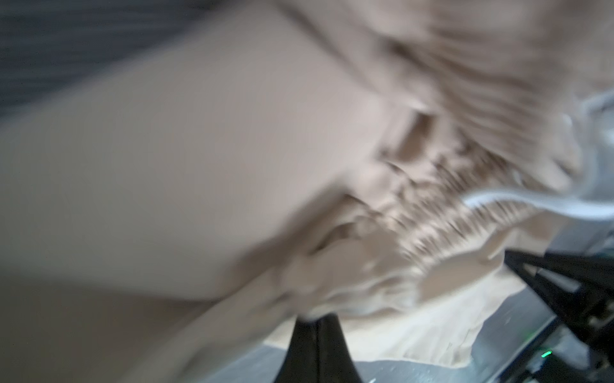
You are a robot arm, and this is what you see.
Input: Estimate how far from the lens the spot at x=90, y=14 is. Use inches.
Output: 2.4 in
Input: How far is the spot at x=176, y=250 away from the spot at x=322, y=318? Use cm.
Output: 6.4 cm
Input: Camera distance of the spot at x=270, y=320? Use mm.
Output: 104 mm
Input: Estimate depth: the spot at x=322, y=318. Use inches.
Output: 3.0 in
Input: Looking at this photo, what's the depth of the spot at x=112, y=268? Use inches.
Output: 3.2 in
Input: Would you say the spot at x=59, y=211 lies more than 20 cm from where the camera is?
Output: nope
